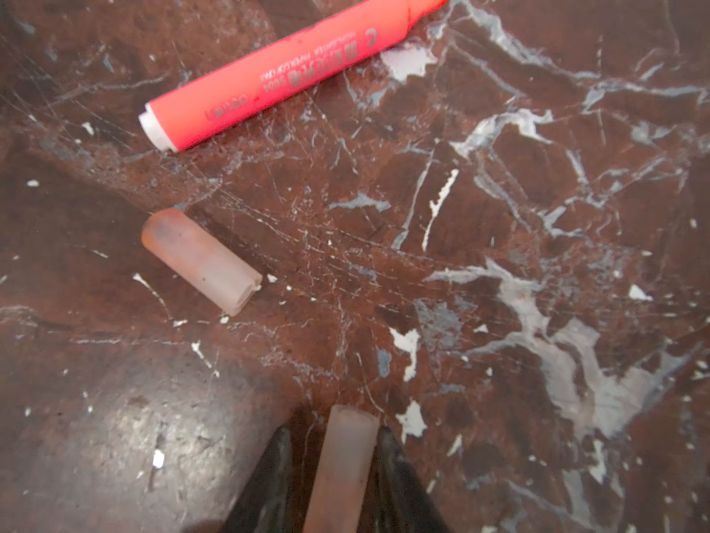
Compute the depth of the surface at [346, 403] in camera coordinates. Give it in mm. Answer in a sentence.
=> The distance between the lens and the surface at [346, 403] is 100 mm.
Estimate the distance between the camera and the surface at [601, 110]. Give it in mm. Tell me briefly.
=> The surface at [601, 110] is at a depth of 128 mm.
What's the z-distance of the surface at [69, 350] from the camera in mm? Tell me briefly.
=> The surface at [69, 350] sits 90 mm from the camera.
How far away from the viewer does the surface at [542, 258] sit in mm? Answer in a sentence.
=> The surface at [542, 258] appears at a camera distance of 116 mm.
